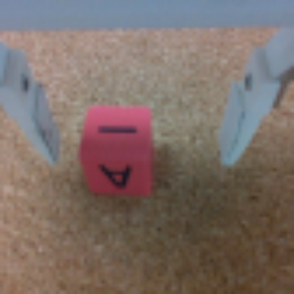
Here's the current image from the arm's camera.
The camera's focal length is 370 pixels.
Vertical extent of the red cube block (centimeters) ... 4
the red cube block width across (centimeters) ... 3
